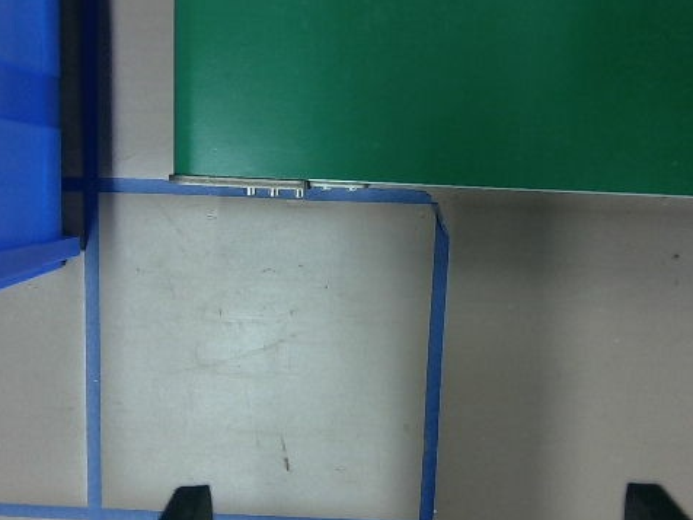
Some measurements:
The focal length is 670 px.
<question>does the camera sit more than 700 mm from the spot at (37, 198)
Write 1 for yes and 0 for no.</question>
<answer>0</answer>
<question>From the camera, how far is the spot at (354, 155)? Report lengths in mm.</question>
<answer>392 mm.</answer>
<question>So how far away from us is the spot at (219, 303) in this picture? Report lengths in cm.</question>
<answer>48.4 cm.</answer>
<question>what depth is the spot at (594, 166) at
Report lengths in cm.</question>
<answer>38.5 cm.</answer>
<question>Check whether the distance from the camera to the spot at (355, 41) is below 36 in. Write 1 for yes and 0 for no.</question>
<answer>1</answer>
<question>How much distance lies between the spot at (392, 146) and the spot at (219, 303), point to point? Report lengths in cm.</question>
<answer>17.9 cm.</answer>
